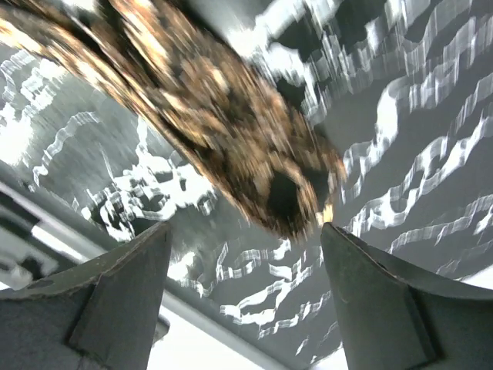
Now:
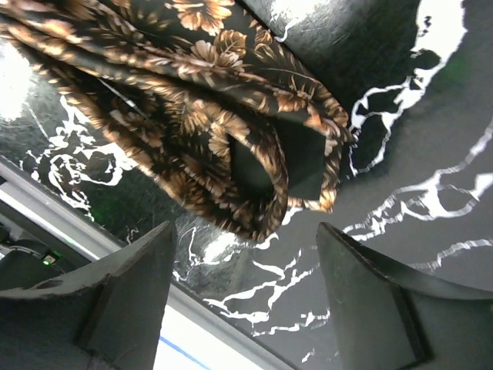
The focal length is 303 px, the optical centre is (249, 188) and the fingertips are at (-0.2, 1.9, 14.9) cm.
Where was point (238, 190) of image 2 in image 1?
[271, 211]
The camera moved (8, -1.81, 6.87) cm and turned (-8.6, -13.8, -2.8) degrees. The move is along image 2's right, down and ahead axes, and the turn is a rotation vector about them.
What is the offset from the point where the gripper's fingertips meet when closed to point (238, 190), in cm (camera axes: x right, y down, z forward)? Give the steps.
In image 1: (271, 211)
Lens distortion: small
Without the rotation = (271, 211) rotated by (8.6, 13.8, 2.8) degrees = (347, 168)
Disparity in x = 347 − 238 = 109 px
Pixels from centre = 347 − 249 = 98 px
Depth = (focal length × move right − pixels from centre × move ahead) / disparity = (303 × 8 − 98 × 6.87) / 109 = (2424 − 673.26) / 109 = 1750.74 / 109 = 16.1 cm
Right of the camera = (x − centre x) × depth / focal length = (238 − 249) × 16.1 / 303 = -0.6 cm
Down from the camera = (y − centre y) × depth / focal length = (190 − 188) × 16.1 / 303 = 0.1 cm
Offset = (right, down, depth) − fingertips = (-0.6, 0.1, 16.1) − (-0.2, 1.9, 14.9) = (-0.4, -1.8, 1.2) cm
Would the fingertips close on that exact spot? no
